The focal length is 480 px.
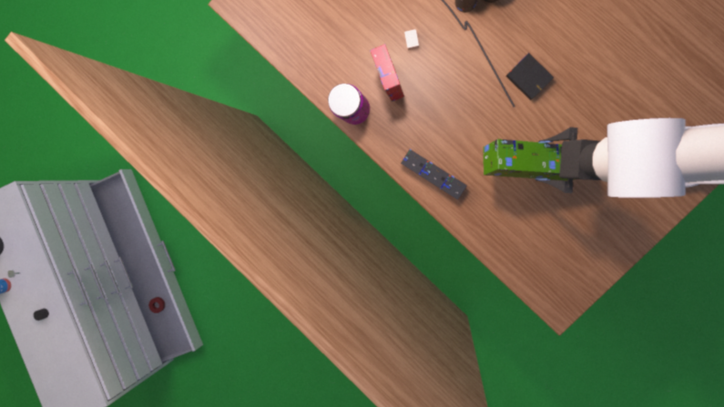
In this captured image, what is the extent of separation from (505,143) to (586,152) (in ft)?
0.61

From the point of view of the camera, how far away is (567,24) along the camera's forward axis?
44.41 inches

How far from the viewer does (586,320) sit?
6.393 feet

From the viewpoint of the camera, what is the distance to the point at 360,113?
3.634 ft

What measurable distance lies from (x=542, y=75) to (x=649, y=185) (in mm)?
509

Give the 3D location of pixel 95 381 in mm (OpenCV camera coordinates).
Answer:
(-989, 661, 1797)

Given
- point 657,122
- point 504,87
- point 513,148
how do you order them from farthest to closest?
point 504,87 > point 513,148 > point 657,122

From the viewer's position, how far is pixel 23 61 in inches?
89.62

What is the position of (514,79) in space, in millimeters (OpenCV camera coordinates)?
(364, -297, 1129)

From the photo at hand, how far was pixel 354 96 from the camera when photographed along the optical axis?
1068 mm

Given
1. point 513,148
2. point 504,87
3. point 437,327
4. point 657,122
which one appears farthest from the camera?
point 437,327

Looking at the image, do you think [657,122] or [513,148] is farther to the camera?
[513,148]

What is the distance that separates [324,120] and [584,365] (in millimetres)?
1503

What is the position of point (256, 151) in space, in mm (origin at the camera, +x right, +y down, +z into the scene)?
(-347, -171, 1574)

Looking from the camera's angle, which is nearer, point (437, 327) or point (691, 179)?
point (691, 179)

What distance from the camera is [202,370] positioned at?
2.23 meters

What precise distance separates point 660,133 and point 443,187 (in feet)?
1.75

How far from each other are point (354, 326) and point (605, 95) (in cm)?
80.0

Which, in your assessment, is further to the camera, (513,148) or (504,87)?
(504,87)

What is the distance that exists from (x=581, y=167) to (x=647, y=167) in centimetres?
15.8

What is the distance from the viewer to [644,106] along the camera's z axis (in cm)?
111.2

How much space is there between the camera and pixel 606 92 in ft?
3.68

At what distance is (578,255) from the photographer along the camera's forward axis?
3.787 feet
